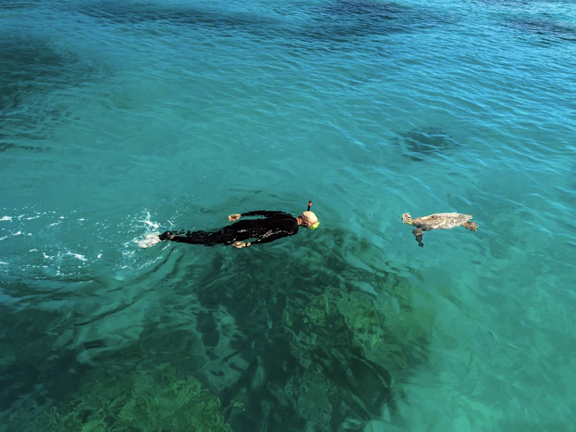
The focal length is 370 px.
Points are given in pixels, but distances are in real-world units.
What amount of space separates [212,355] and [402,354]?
542 cm

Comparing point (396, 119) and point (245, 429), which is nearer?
point (245, 429)

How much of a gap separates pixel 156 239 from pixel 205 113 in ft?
32.5

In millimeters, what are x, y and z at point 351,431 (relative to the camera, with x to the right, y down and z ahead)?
(1538, 5217, 9078)

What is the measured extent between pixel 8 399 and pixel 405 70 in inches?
1126

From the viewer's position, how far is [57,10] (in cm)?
3189

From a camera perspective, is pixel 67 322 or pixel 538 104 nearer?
pixel 67 322

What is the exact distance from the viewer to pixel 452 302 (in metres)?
12.6

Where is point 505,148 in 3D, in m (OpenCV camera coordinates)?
(11.80, -3.65, 20.48)

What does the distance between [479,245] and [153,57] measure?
23.4 m

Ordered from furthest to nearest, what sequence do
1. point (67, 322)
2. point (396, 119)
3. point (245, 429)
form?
1. point (396, 119)
2. point (67, 322)
3. point (245, 429)

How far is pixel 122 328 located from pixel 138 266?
225 centimetres

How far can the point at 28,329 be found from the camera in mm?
10270

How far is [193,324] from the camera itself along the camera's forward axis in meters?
10.9

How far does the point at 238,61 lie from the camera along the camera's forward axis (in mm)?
26469

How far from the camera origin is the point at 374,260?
13.7m

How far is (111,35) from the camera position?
28315mm

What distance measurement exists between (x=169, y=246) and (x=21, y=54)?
2127cm

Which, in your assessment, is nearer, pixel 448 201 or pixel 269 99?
pixel 448 201

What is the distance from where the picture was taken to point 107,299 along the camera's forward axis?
11.3 meters

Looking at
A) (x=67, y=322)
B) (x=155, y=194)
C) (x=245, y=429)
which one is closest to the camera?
(x=245, y=429)

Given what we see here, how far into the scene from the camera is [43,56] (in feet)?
80.2

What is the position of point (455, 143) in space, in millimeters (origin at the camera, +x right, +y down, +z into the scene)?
(9158, -3973, 20642)
